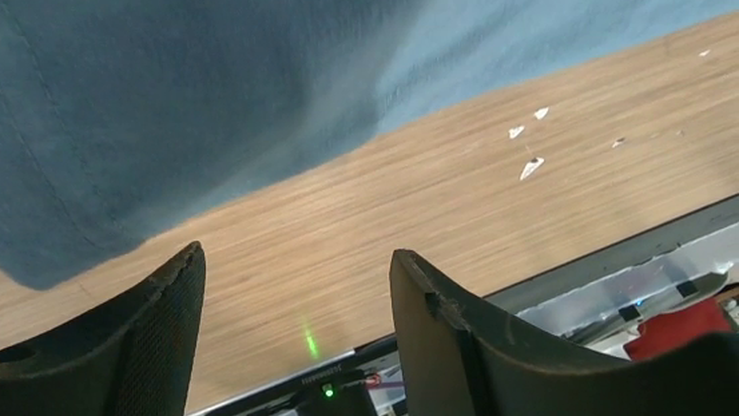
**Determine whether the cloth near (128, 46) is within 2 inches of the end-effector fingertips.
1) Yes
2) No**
2) No

